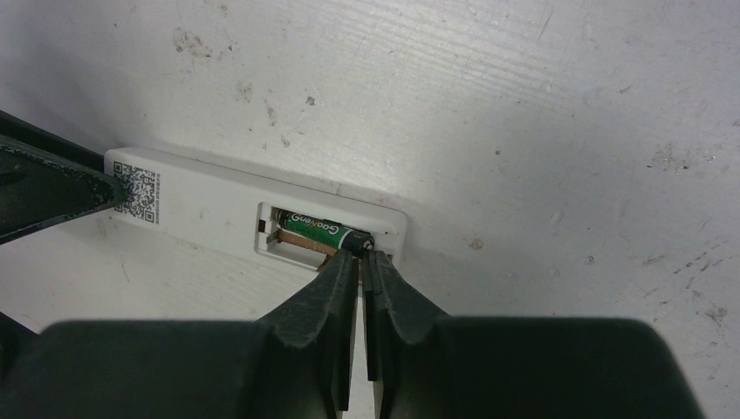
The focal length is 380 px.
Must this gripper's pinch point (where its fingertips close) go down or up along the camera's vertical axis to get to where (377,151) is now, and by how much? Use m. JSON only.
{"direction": "up", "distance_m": 0.043}

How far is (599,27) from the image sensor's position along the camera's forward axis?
0.130 m

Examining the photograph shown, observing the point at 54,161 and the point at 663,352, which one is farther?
the point at 54,161

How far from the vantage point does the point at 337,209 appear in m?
0.159

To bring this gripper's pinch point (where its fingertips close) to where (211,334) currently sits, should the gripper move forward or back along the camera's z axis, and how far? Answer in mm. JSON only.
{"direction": "back", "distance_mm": 116}

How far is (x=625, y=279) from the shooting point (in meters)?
0.146

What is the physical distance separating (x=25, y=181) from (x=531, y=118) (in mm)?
203

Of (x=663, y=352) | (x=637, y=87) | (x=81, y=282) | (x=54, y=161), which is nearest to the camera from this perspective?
(x=663, y=352)

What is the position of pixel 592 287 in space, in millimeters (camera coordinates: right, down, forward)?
(90, 31, 150)

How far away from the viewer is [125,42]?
18.5 cm

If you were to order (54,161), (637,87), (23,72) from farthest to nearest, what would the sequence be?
(23,72)
(54,161)
(637,87)

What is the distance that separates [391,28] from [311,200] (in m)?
0.076

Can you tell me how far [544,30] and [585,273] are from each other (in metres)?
0.094

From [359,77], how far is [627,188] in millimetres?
111

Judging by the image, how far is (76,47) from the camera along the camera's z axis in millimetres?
194

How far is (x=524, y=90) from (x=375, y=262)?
8.5 centimetres

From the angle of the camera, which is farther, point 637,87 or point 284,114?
point 284,114

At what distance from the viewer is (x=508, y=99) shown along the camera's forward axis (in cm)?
14.3

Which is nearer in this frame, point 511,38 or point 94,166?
point 511,38

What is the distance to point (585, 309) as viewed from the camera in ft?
0.502

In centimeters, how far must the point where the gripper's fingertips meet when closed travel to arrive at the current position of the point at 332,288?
4.9

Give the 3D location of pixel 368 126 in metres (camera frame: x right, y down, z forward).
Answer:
(0.001, -0.035, 0.161)

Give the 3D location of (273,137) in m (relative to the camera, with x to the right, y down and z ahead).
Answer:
(-0.043, -0.033, 0.175)

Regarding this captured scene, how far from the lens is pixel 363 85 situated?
0.516 feet

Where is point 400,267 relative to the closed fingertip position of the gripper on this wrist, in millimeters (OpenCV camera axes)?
(18, 8, 23)

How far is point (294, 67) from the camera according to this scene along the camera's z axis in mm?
164
